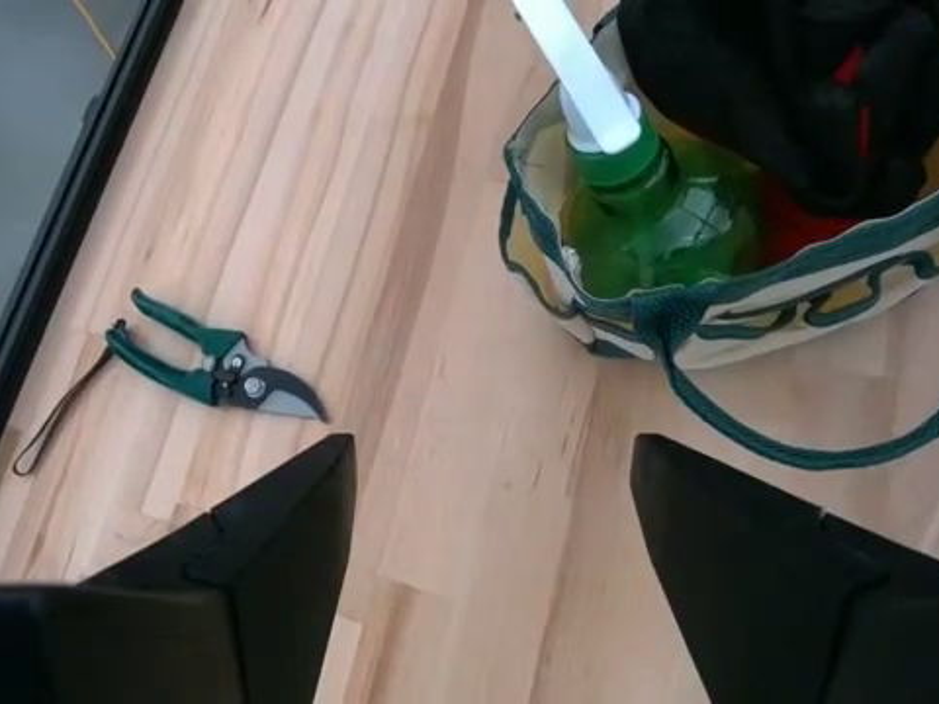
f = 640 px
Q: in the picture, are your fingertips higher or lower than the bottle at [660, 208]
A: lower
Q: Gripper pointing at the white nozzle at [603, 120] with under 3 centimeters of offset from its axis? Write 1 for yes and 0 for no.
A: 0
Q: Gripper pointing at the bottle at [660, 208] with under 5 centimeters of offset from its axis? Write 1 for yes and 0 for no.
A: 0
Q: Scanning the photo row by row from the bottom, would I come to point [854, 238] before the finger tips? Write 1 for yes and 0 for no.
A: 0
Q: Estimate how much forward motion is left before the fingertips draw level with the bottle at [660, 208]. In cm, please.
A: 16
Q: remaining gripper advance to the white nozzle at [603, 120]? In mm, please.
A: 119
